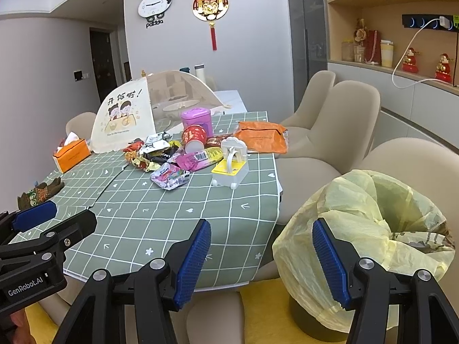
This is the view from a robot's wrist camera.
Question: How wide is the orange pouch at (260, 136) from the gripper's point of view? (in millimetres) A rough figure will do.
Answer: 129 mm

Question: Which sits closer to the camera, the orange pouch at (260, 136) or the yellow trash bag, in this frame?
Answer: the yellow trash bag

